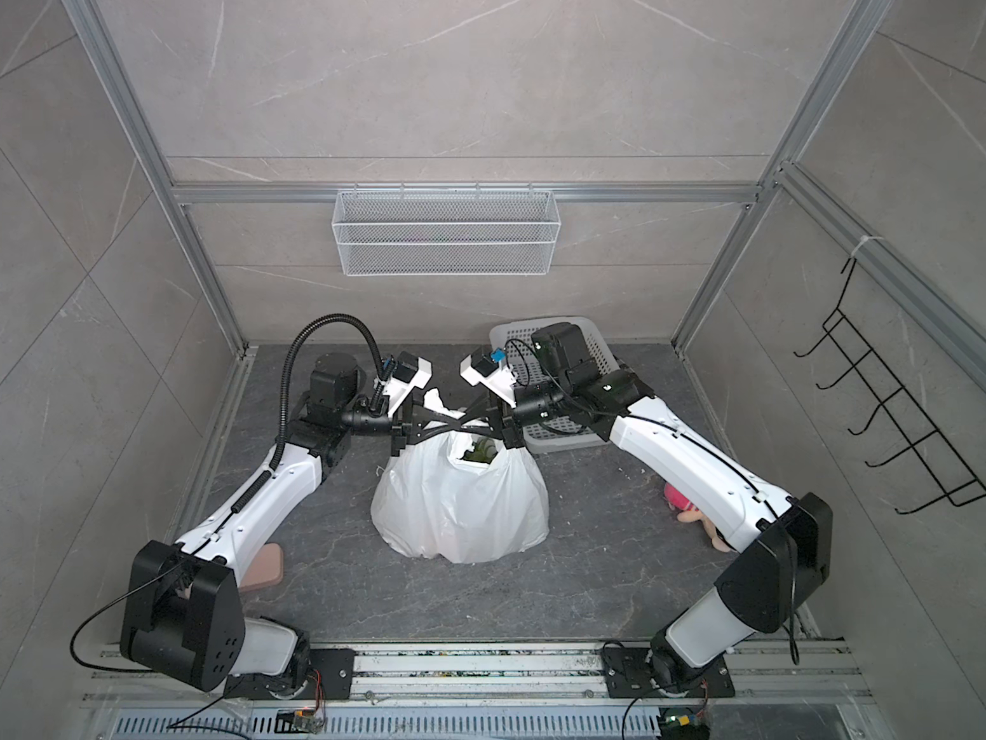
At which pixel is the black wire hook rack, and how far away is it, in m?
(960, 484), 0.593 m
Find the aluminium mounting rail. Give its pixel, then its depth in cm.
(482, 692), 74.3 cm
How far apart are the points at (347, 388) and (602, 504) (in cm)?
60.9
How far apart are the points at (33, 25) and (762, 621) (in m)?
1.159
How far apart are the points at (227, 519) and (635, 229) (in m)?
0.975
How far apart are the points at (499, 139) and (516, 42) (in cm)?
15.1
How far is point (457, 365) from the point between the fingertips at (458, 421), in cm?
9.9
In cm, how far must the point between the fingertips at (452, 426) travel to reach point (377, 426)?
11.7
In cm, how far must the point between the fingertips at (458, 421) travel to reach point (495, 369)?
11.7
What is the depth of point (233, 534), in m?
0.462
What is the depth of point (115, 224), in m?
0.807
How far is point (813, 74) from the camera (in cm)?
79.2
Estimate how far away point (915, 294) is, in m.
0.638
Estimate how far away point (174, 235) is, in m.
0.982
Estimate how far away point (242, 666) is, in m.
0.531
